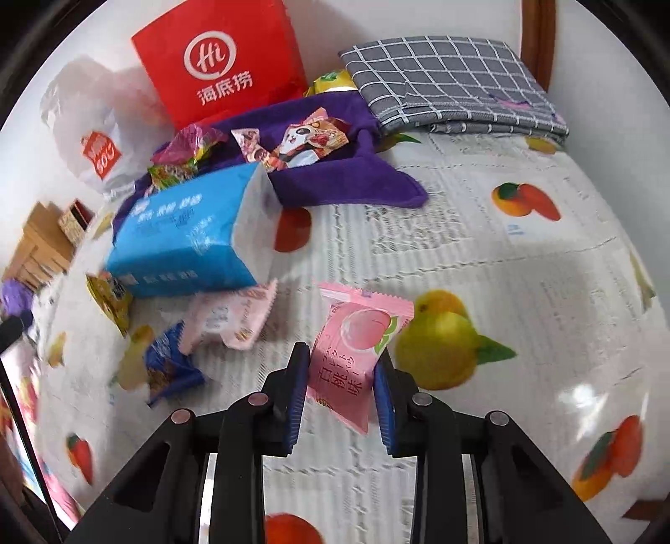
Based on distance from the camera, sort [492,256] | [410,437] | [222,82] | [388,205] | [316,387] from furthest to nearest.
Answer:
[222,82]
[388,205]
[492,256]
[316,387]
[410,437]

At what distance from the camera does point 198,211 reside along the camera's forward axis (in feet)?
0.508

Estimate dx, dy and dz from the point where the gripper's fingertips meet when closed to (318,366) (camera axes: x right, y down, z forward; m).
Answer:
(-0.011, 0.001, -0.016)

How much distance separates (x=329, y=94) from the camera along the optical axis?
0.296m

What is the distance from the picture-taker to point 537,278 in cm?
15.2

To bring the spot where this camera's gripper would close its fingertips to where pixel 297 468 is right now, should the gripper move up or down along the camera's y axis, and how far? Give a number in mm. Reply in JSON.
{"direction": "down", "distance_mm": 67}

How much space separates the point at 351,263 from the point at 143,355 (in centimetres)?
18.4

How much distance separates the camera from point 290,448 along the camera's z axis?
0.068m

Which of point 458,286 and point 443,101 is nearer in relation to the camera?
point 458,286

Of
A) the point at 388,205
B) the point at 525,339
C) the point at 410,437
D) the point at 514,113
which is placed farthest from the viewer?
the point at 514,113

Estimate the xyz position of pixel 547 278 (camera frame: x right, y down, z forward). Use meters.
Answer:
(0.157, -0.005, 0.150)

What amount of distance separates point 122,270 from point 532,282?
33.2 cm

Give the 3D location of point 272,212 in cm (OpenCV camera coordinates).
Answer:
(-5.6, -6.0, 20.3)

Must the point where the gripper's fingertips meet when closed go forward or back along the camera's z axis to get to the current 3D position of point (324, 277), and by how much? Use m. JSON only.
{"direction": "forward", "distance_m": 0.053}

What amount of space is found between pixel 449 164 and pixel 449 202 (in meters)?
0.062

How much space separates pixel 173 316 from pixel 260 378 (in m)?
0.105

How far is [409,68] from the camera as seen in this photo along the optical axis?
0.279 metres

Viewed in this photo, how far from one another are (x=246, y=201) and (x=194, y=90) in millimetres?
317

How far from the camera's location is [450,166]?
22.5 cm

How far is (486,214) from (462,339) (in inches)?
4.52

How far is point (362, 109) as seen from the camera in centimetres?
25.6

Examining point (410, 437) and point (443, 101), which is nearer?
point (410, 437)

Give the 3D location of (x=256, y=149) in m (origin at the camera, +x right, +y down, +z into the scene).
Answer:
(-0.093, -0.151, 0.248)

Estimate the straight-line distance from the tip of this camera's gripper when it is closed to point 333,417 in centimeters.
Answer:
3.8

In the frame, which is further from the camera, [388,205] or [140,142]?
[140,142]

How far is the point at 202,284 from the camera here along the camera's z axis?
0.582 feet

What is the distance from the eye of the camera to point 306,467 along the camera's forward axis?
118 mm
